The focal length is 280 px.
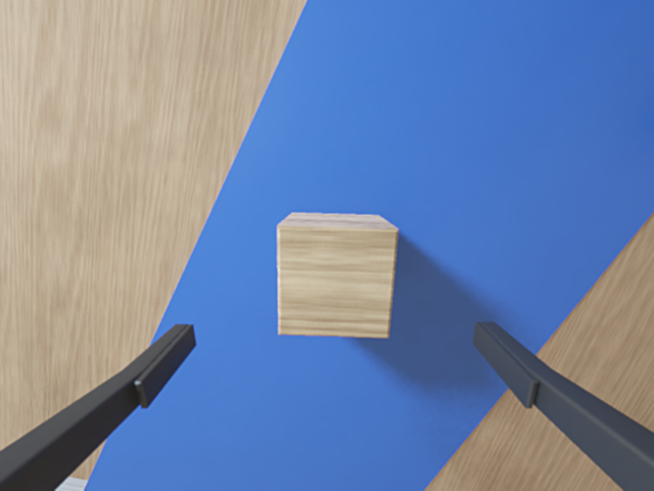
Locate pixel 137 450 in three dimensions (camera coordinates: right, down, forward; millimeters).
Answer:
(-152, 164, 221)

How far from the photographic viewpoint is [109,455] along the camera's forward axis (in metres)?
0.222

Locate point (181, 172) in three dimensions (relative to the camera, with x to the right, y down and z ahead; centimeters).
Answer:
(-9.1, -4.6, 17.3)

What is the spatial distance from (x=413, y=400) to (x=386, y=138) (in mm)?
188

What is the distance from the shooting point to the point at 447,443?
21.7 centimetres

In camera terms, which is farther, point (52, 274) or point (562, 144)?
point (52, 274)

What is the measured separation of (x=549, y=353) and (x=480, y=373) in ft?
0.165

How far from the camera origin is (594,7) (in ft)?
0.493

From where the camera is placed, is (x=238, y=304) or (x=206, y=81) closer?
(x=206, y=81)

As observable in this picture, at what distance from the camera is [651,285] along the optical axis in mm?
187

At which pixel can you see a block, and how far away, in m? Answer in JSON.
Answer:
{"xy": [335, 275], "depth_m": 0.128}

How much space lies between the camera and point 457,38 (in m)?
0.154

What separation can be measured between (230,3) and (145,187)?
0.384ft

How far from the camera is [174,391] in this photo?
0.208 m

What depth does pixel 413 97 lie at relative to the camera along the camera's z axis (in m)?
0.161

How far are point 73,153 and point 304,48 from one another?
0.508ft

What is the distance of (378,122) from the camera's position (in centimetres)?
16.4
